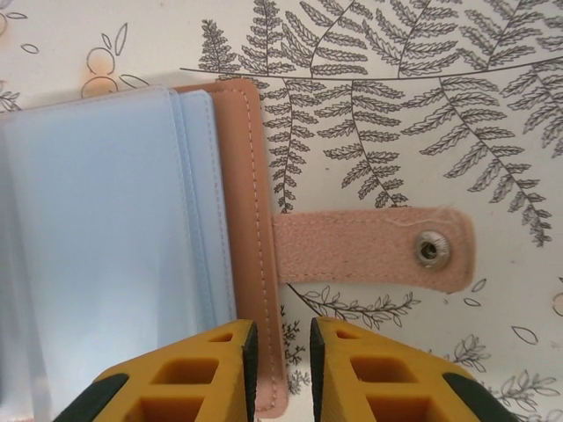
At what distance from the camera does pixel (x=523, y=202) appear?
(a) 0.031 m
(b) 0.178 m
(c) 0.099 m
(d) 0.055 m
c

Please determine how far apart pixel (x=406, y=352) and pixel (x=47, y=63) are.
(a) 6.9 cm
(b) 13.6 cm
b

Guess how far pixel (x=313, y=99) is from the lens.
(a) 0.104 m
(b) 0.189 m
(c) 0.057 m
a

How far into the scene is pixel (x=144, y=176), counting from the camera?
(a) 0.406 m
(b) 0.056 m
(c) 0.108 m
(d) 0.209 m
c

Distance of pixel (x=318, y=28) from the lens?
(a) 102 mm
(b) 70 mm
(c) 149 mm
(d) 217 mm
a

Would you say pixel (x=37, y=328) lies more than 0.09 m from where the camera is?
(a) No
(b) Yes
b

